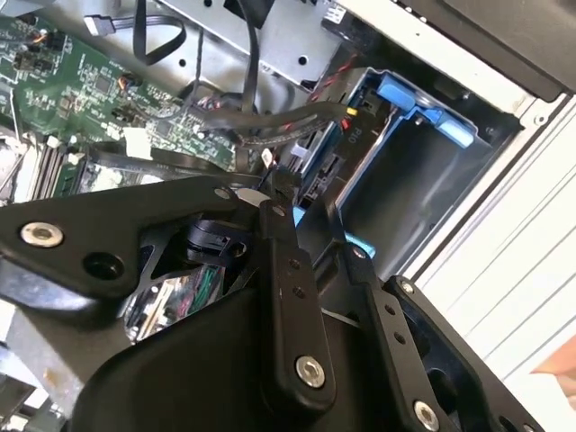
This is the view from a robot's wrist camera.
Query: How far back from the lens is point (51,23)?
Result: It's roughly 282 mm from the lens.
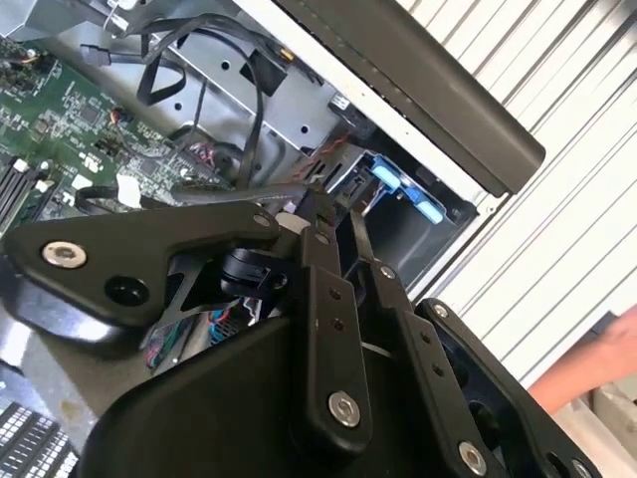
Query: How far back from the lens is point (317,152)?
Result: It's roughly 259 mm from the lens.
